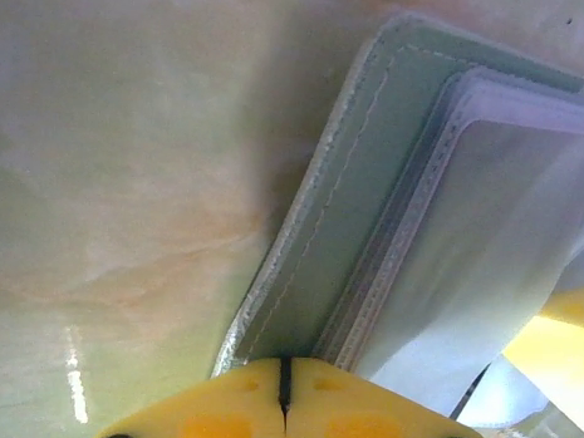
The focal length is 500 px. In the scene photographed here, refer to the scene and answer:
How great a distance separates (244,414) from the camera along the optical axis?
0.070m

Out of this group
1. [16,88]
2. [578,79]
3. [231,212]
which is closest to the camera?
[16,88]

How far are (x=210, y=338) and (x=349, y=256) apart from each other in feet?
0.091

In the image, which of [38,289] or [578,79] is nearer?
[38,289]

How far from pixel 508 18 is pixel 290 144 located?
1.75 inches

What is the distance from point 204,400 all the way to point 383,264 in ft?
0.126

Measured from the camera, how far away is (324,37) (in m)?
0.066

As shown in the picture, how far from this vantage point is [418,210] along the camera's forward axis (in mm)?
89

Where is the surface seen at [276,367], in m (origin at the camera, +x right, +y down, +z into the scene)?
(-0.003, 0.025, 0.086)

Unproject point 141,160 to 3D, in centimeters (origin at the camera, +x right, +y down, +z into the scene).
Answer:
(-1.9, -0.7, 6.1)

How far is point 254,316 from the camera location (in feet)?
0.274

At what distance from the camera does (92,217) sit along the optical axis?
0.062 m

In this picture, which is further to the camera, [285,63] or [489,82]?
[489,82]

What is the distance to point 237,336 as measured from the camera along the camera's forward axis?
0.085 meters

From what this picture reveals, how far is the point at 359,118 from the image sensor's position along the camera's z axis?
0.075 metres

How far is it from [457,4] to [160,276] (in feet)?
0.201

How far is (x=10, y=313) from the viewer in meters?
0.063

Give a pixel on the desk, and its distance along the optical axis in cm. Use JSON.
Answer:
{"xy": [69, 151], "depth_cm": 5.6}
